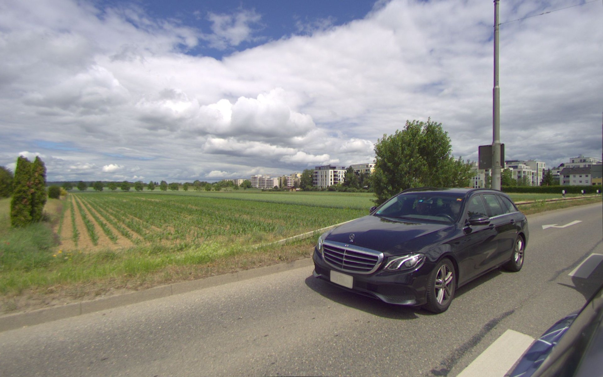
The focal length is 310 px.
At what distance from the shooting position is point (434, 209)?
578 centimetres

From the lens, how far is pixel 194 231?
61.3 feet

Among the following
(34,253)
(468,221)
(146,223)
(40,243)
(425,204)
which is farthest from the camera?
(146,223)

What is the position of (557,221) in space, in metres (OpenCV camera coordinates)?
(10.98, 1.47, 13.15)

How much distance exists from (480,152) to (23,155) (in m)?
24.8

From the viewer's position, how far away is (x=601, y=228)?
11153mm

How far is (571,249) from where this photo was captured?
7.47m

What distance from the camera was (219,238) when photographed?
1466cm

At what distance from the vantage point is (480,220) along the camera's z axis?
14.4 feet

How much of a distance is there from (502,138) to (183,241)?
54.2 feet

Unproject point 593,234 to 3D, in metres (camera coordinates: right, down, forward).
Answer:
(9.20, 1.49, 9.70)

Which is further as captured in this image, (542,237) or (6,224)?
(6,224)

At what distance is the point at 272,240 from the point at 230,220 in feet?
33.3

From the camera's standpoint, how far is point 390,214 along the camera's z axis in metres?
5.11

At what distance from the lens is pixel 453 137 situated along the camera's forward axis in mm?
11346

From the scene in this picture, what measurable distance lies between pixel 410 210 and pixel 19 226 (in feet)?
66.4

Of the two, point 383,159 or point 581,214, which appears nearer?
point 383,159

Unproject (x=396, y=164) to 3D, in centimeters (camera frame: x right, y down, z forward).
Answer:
(326, -64, 1028)

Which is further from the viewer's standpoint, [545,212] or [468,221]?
[545,212]

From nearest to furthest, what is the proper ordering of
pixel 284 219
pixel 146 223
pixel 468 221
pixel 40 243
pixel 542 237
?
pixel 468 221 → pixel 542 237 → pixel 40 243 → pixel 146 223 → pixel 284 219

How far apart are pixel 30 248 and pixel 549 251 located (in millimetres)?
15497

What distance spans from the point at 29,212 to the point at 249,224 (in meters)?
11.9

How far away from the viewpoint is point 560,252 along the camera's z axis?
709 centimetres
